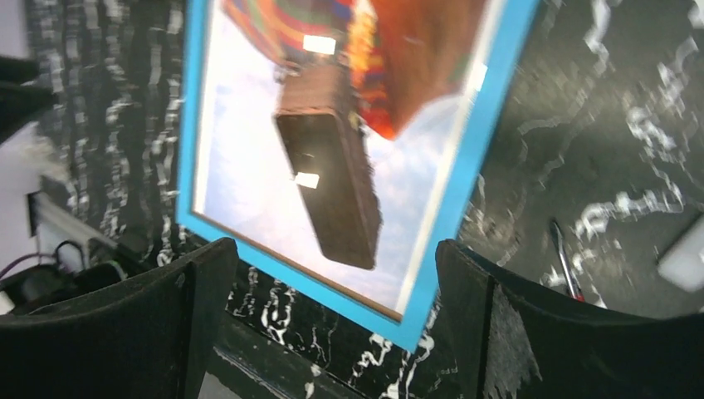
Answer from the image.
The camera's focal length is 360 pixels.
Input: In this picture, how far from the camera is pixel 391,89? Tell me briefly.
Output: The depth of pixel 391,89 is 12.1 in.
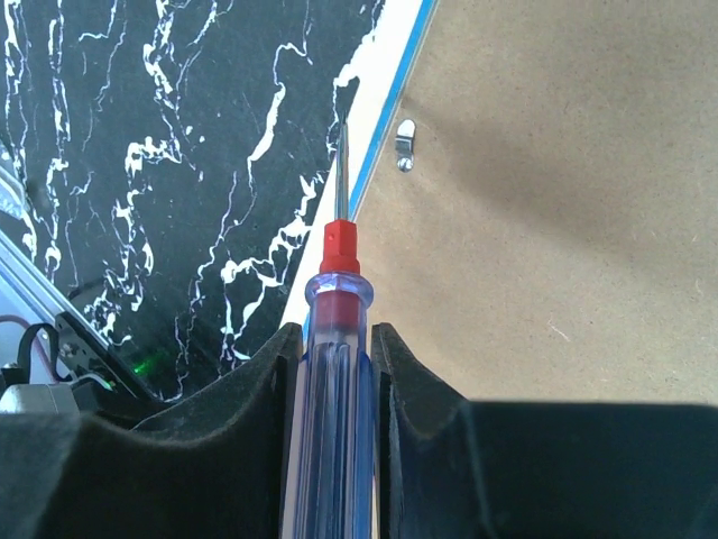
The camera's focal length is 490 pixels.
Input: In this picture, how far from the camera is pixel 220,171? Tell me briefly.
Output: The depth of pixel 220,171 is 11.6 in.
